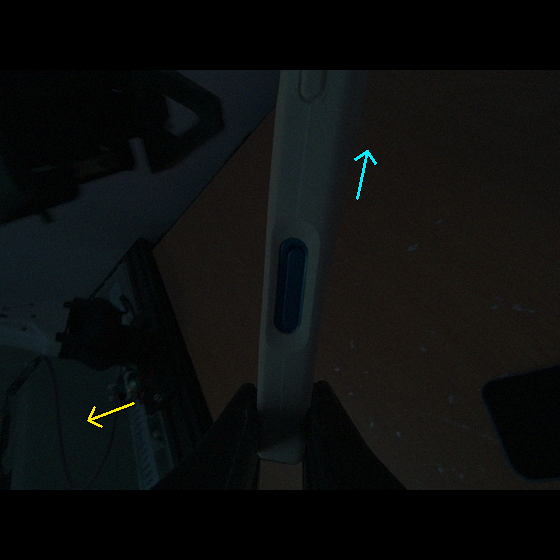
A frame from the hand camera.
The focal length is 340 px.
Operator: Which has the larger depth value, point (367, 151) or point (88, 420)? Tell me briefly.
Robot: Point (88, 420), I'd say.
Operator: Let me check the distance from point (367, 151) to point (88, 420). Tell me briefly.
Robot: 25.6 inches
